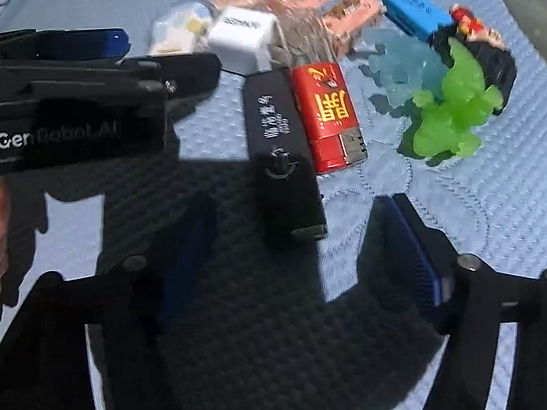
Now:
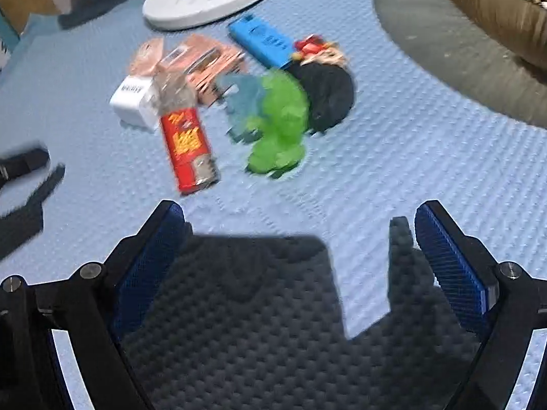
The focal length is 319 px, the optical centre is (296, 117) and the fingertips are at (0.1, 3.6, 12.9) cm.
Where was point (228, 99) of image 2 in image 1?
[367, 58]
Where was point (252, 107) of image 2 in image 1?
[417, 78]
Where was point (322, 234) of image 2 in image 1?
[484, 234]
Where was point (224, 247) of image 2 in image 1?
[378, 243]
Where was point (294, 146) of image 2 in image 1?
[465, 133]
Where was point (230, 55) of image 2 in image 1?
[371, 5]
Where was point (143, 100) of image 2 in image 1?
[262, 40]
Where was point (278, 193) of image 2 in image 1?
[437, 183]
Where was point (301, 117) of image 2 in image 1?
[494, 106]
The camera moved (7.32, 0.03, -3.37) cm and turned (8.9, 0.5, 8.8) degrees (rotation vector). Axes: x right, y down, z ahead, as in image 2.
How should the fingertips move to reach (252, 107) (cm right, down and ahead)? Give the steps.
In image 1: (417, 78)
Lens distortion: small
Without the rotation = (417, 78) rotated by (-8.9, -0.5, -8.8) degrees = (409, 110)
Shift in x = 409 - 252 = 157 px
Pixels from centre = 409 - 296 = 113 px
Depth = (focal length * move right - pixels from centre * move ahead) / shift = (319 * 7.32 - 113 * (-3.37)) / 157 = (2335.08 - (-380.81)) / 157 = 2715.89 / 157 = 17.3 cm
Right of the camera = (x - centre x) * depth / focal length = (252 - 296) * 17.3 / 319 = -2.4 cm
Down from the camera = (y - centre y) * depth / focal length = (107 - 117) * 17.3 / 319 = -0.5 cm
From the fingertips = (right, down, depth) - fingertips = (-2.4, -0.5, 17.3) - (0.1, 3.6, 12.9) = (-2.5, -4.1, 4.4) cm
Between the fingers? no
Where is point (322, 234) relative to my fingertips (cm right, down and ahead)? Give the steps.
In image 1: (484, 234)
Lens distortion: too large to triangulate
Depth ≈ 13.5 cm
Right of the camera ≈ 1.2 cm
Down from the camera ≈ 5.2 cm
From the fingertips = (right, down, depth) - fingertips = (1.2, 5.2, 13.5) - (0.1, 3.6, 12.9) = (1.1, 1.6, 0.6) cm
Between the fingers? maybe
